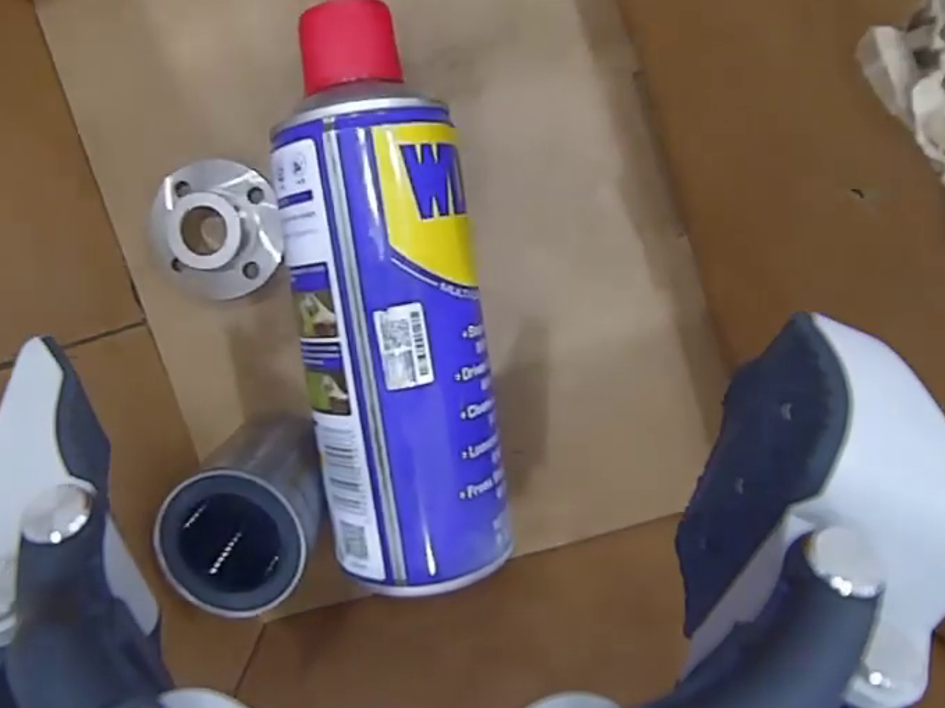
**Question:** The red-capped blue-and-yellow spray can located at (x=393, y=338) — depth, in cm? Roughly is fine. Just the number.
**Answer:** 21

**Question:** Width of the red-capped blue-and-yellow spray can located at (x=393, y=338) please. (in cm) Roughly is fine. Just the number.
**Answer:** 6

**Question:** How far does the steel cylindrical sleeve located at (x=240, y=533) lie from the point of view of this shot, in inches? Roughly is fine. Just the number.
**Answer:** 9

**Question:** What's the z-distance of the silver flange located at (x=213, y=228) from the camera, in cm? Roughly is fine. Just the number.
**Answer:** 27

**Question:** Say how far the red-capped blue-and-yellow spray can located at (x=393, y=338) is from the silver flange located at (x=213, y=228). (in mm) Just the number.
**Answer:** 102

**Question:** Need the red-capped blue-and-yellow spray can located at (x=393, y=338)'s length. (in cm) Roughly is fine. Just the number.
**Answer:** 19

